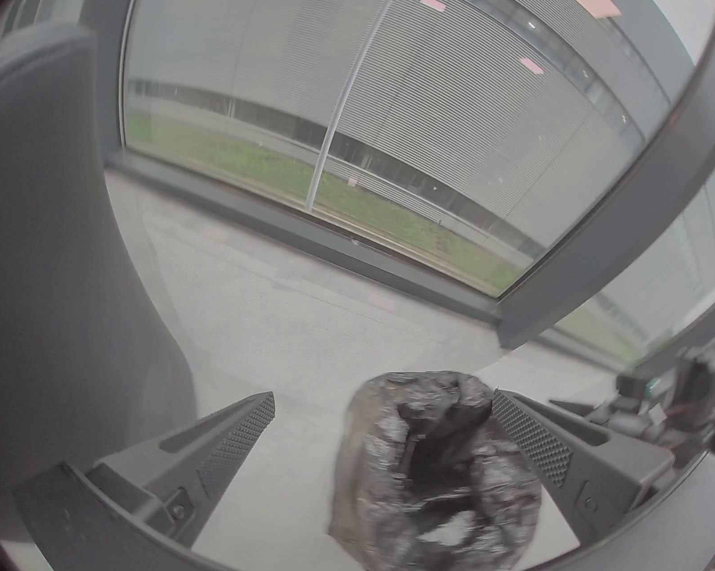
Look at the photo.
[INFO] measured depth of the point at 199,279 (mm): 457
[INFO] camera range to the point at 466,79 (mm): 324
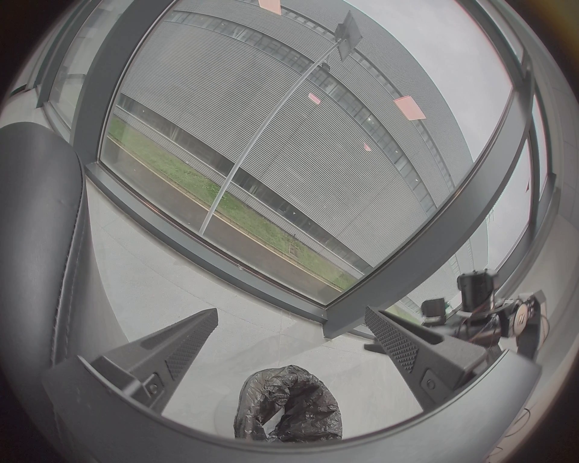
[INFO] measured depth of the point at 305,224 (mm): 571
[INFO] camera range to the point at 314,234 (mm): 591
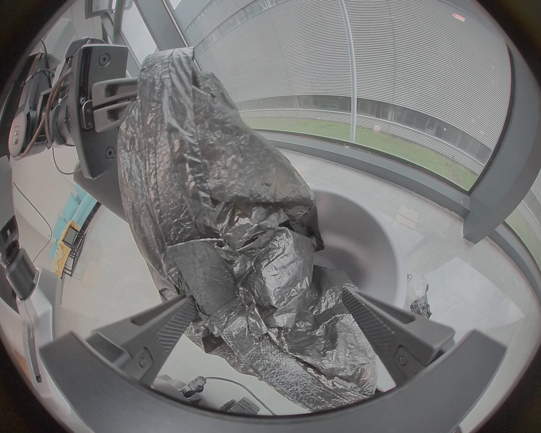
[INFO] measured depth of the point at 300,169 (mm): 588
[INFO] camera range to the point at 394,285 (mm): 111
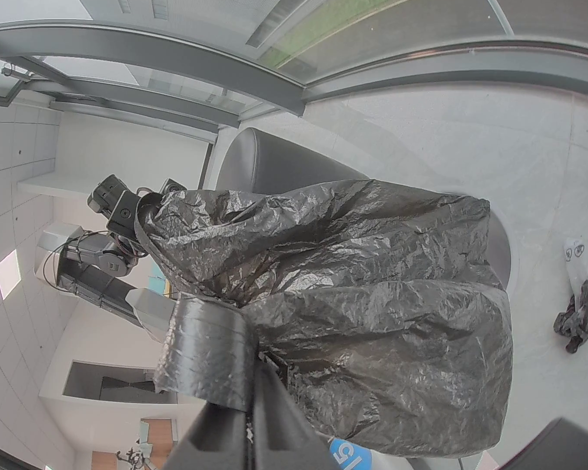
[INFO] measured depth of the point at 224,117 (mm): 2362
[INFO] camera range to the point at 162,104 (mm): 2022
